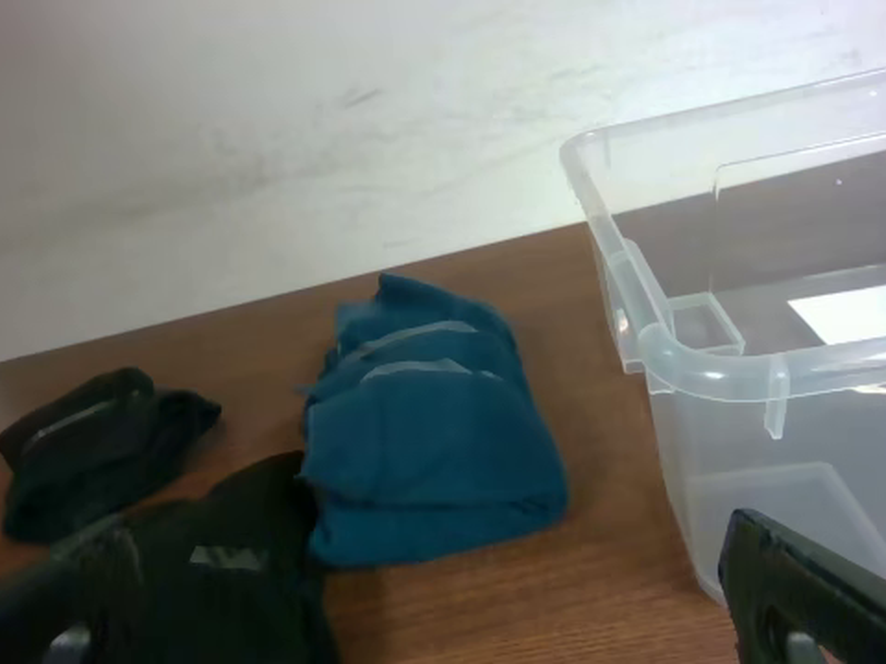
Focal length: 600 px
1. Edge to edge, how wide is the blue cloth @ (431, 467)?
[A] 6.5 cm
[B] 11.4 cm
B
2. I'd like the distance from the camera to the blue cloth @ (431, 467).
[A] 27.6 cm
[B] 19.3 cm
A
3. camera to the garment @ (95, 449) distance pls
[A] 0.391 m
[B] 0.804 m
A
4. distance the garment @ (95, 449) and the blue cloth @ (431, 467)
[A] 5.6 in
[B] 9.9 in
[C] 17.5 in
B
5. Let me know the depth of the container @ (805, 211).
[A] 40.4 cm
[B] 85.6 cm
A
